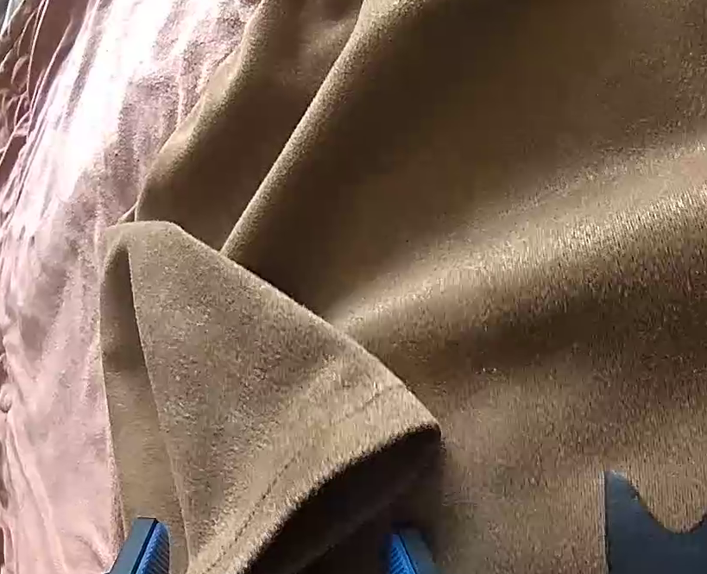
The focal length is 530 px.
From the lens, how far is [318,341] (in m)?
0.120

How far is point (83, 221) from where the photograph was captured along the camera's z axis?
26.3 centimetres

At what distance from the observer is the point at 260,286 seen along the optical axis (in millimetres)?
131

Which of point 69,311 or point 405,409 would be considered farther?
point 69,311

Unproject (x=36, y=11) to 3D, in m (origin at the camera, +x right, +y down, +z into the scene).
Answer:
(-0.322, -0.321, 0.467)

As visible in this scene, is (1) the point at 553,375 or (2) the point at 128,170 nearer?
(1) the point at 553,375

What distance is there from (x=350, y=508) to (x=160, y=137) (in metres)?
0.176

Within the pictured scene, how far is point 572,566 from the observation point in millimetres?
83

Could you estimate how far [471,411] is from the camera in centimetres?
10.5

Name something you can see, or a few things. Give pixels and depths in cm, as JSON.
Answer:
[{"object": "sleeve", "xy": [247, 437], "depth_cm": 11.9}]

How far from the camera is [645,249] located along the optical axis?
8.2cm

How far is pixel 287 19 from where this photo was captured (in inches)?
5.94

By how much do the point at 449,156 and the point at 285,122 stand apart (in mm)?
56

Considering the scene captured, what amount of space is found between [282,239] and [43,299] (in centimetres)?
23.1

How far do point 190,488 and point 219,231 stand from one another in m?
0.081

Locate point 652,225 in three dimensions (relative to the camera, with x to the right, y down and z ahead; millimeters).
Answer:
(50, -12, 82)

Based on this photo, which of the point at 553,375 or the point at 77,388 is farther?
the point at 77,388

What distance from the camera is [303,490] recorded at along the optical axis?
0.101m
